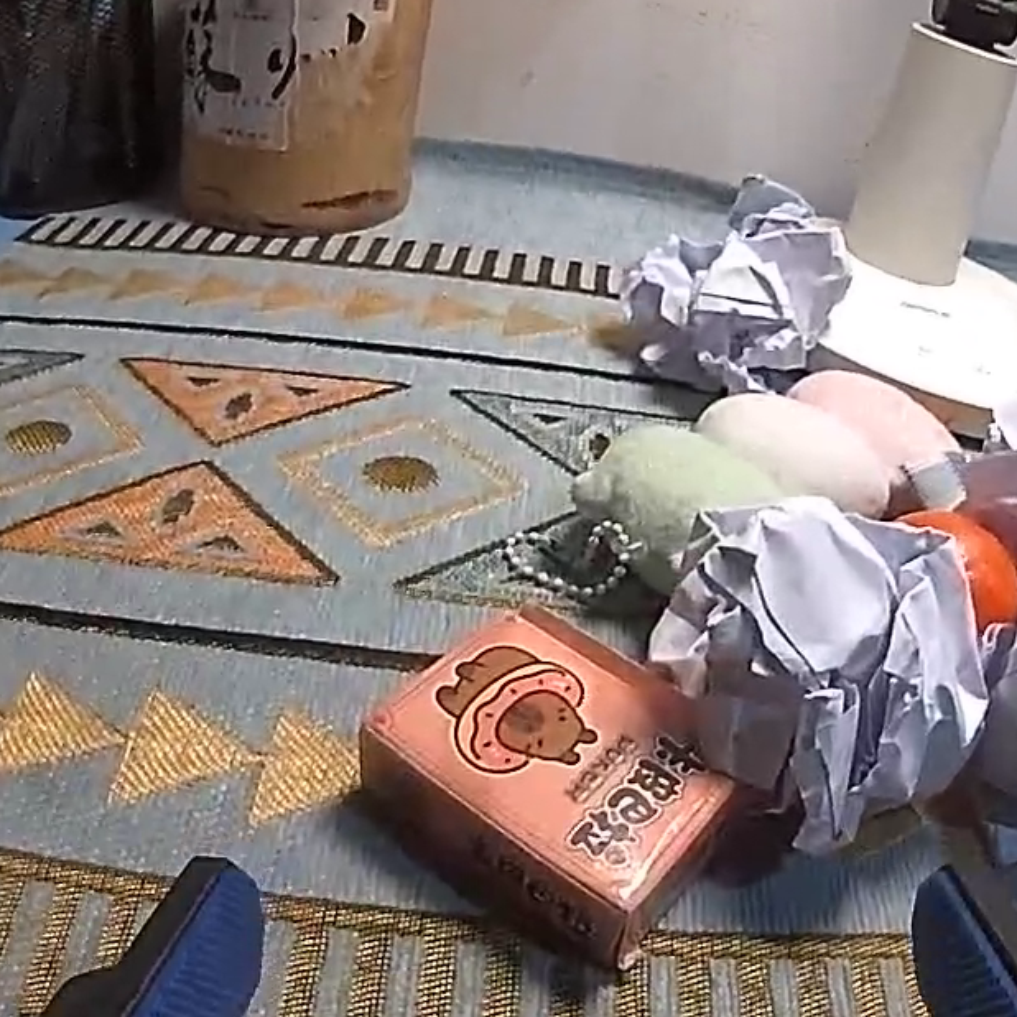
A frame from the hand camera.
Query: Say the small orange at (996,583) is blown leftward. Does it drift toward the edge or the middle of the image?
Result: The middle
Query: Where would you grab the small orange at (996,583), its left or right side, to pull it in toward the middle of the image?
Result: Left
